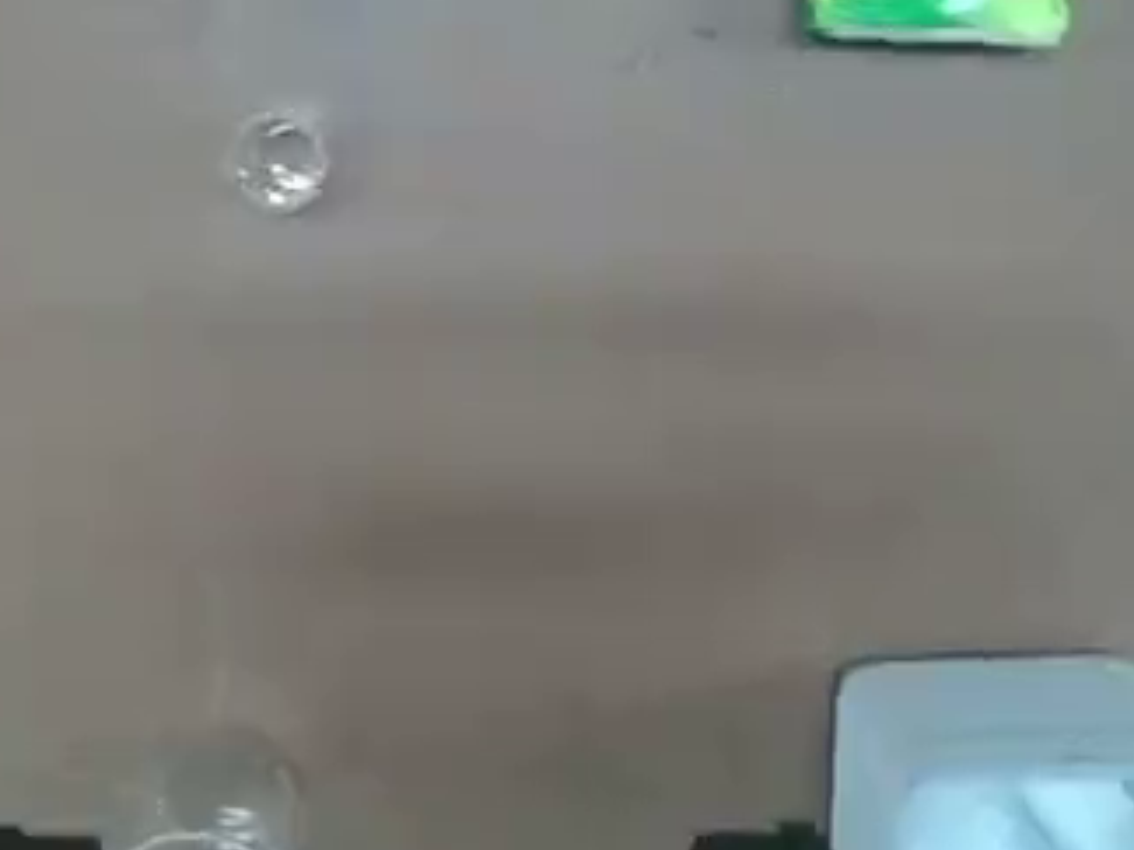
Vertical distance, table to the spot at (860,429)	0.0 centimetres
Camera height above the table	58.8 centimetres
